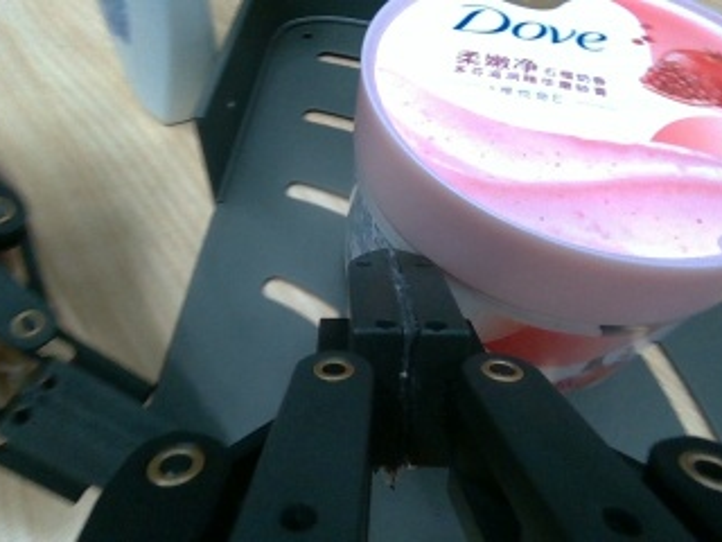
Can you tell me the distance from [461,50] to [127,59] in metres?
0.135

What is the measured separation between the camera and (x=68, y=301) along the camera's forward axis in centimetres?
14.3

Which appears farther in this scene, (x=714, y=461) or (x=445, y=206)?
(x=445, y=206)

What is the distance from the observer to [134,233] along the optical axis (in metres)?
0.159

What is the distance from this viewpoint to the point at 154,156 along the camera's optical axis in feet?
0.587

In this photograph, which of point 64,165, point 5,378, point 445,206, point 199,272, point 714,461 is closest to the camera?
point 714,461

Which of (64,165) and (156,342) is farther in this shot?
(64,165)

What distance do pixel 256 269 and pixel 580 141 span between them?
0.100 metres

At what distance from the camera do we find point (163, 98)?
176 millimetres

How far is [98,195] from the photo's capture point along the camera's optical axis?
0.545ft

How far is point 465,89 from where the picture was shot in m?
0.089

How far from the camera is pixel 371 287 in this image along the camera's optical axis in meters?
0.085

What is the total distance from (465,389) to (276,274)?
9.5 centimetres

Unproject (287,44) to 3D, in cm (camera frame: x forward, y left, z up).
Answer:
(22.2, 3.4, 10.4)

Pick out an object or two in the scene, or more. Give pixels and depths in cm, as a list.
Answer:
- lid (585,136): 8.9 cm

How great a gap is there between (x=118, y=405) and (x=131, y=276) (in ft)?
0.257

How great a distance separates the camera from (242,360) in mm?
137

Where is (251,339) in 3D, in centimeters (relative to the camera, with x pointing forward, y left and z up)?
(14.0, 3.2, -2.0)
